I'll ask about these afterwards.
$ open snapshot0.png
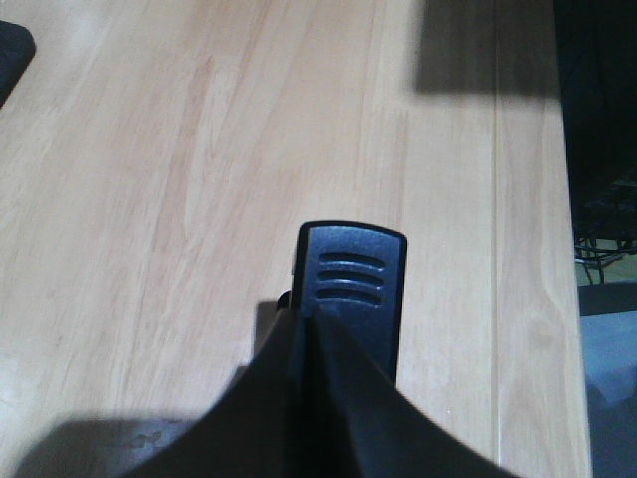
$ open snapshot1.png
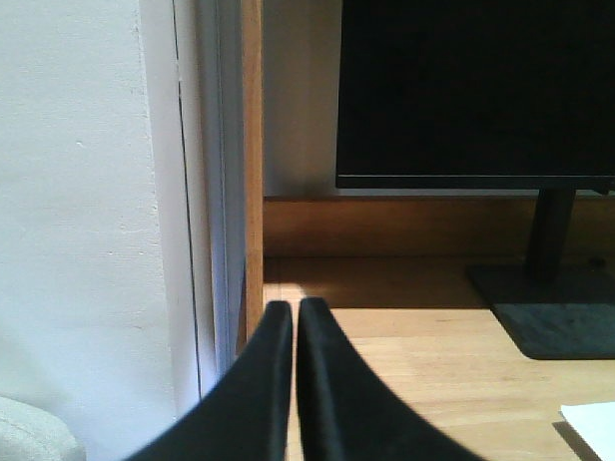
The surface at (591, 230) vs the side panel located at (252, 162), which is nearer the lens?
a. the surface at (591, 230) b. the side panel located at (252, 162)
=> b
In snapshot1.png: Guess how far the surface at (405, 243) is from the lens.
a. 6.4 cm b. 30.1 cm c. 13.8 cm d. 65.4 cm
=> d
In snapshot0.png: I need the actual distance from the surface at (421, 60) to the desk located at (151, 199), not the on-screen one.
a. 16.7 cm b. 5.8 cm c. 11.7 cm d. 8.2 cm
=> a
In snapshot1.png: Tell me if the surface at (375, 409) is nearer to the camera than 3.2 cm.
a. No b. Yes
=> a
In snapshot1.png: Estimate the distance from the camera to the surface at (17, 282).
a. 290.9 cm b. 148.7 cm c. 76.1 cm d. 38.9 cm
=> d
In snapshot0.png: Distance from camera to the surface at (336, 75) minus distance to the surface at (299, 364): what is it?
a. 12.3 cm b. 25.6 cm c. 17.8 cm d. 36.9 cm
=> c
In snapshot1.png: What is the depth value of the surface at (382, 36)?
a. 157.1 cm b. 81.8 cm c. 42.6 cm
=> c
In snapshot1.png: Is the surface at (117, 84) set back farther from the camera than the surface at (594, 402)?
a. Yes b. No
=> b
